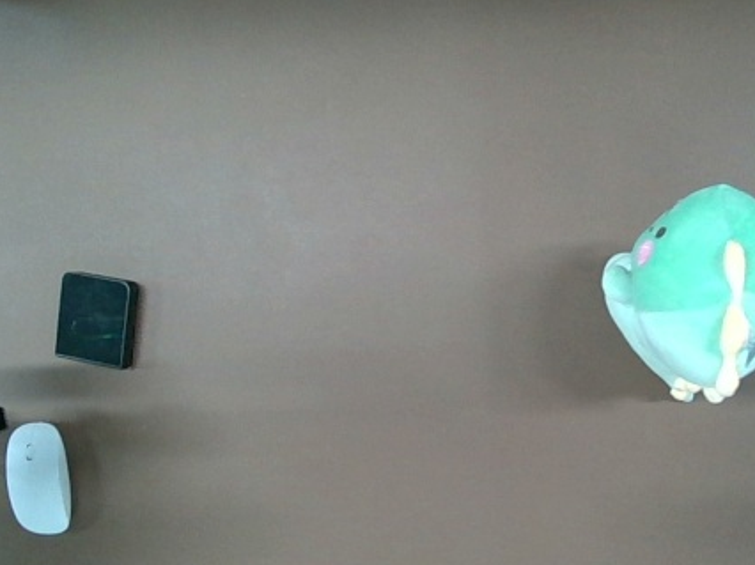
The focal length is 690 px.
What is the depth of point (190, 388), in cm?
65.9
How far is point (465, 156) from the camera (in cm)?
60.4
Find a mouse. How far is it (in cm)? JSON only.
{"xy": [38, 477], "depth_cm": 66.9}
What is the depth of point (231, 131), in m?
0.634
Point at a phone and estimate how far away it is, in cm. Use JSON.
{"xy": [98, 319], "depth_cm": 65.6}
